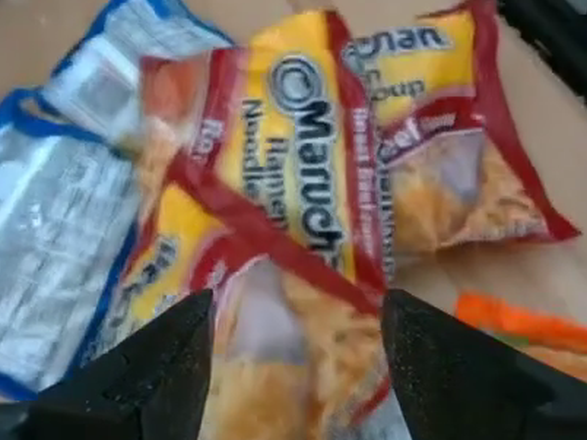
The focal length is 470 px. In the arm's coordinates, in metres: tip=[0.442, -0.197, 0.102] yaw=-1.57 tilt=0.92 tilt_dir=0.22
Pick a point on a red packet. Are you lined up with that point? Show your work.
Red packet: at (285, 351)
Spot straight below the gripper: (316, 340)
Offset right in the image ≈ -0.009 m
Offset up in the image ≈ -0.002 m
Image right, in the arm's axes = (cos(yaw), sin(yaw)) = (cos(-1.57), sin(-1.57)) = (0.001, -1.000)
Image up, in the arm's axes = (-sin(yaw), cos(yaw)) = (1.000, 0.001)
Move = offset right × image right + offset up × image up = -0.009 × (0.001, -1.000) + (-0.002) × (1.000, 0.001) = (-0.002, 0.009) m
Goal = tip + move = (0.442, -0.197) + (-0.002, 0.009) = (0.440, -0.188) m
Distance to move = √((-0.002)² + 0.009²) = 0.009 m
Lined up (within 0.02 m)? 0.009 < 0.02, so yes
